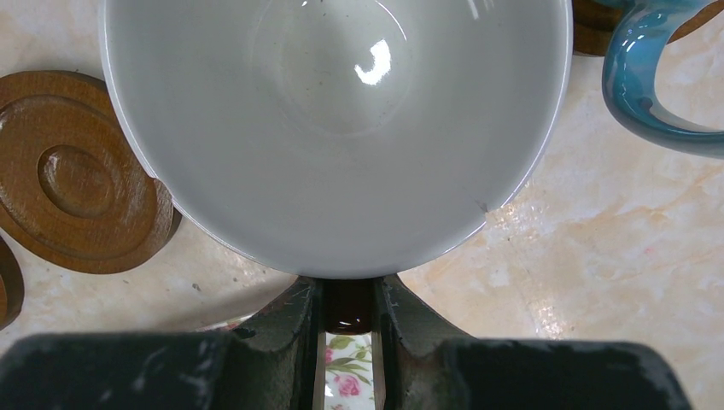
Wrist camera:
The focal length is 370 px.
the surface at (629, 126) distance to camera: 4.8 inches
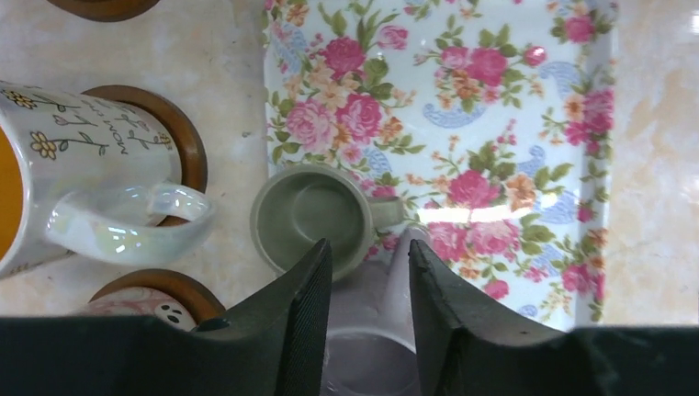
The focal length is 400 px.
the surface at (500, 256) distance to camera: 10.3 inches
